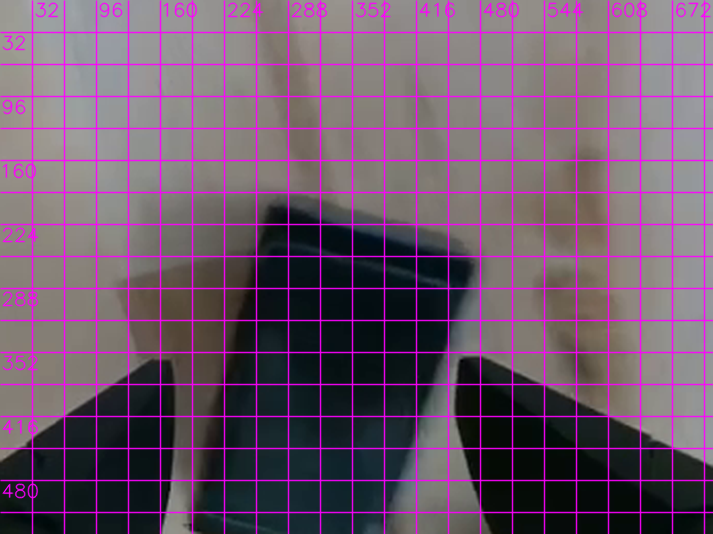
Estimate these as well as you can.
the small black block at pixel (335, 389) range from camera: 11 centimetres
